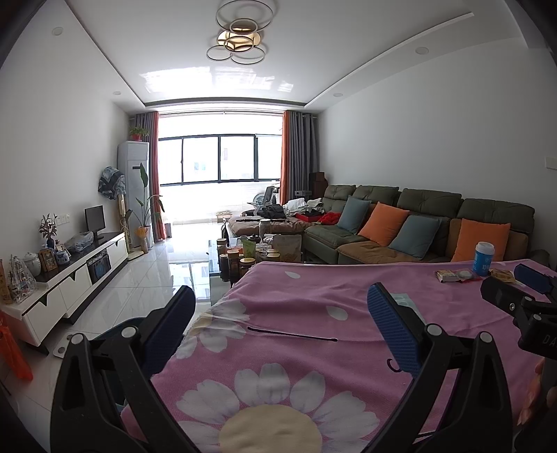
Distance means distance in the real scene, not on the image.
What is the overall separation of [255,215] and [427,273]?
2981 millimetres

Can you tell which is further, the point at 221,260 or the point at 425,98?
the point at 425,98

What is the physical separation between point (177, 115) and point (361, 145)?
306.4 cm

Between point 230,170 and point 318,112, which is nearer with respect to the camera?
point 318,112

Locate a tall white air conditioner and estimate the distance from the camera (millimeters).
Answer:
[134, 181], 2557 millimeters

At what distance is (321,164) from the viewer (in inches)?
142.85

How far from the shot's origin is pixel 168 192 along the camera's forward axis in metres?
4.231

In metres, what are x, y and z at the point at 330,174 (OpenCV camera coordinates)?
(0.780, -0.809, 3.331)

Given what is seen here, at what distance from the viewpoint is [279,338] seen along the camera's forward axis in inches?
9.17

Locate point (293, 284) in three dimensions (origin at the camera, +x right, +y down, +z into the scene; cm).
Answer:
(2.2, 10.8, 37.7)

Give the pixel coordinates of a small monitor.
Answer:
[95,218]

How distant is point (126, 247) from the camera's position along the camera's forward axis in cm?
223.2

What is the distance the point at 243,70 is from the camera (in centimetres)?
204.1

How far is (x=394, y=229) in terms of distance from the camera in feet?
5.234

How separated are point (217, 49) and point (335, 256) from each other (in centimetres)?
219.9

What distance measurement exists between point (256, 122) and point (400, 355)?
14.782 feet

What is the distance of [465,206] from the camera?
1.121 m

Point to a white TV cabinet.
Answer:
(70,282)

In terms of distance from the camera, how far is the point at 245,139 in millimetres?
4610

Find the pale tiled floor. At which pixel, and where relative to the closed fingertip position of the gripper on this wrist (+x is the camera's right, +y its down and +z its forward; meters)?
[146, 279], offset (-1.406, 0.537, 1.730)

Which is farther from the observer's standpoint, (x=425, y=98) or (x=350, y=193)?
(x=350, y=193)
